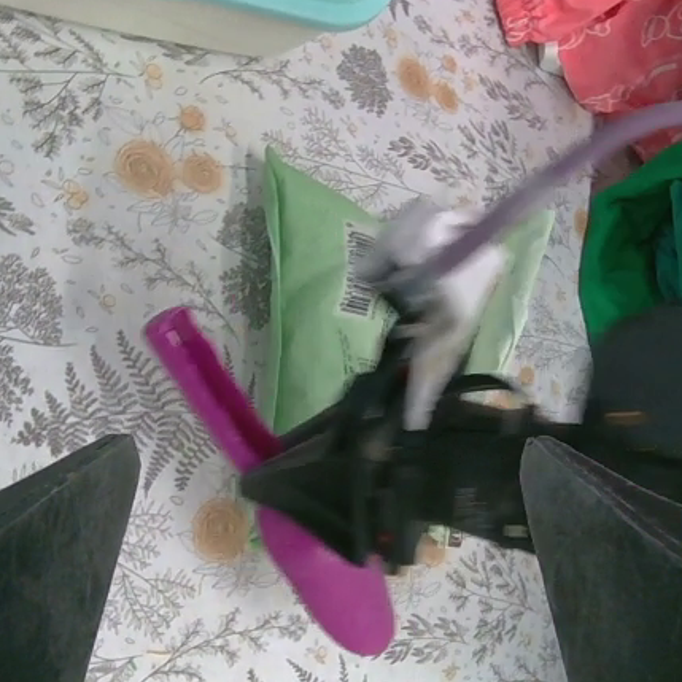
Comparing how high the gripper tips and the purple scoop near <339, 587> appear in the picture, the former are higher.
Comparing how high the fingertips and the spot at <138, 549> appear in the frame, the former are higher.
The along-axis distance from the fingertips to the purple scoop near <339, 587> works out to 0.061 m.
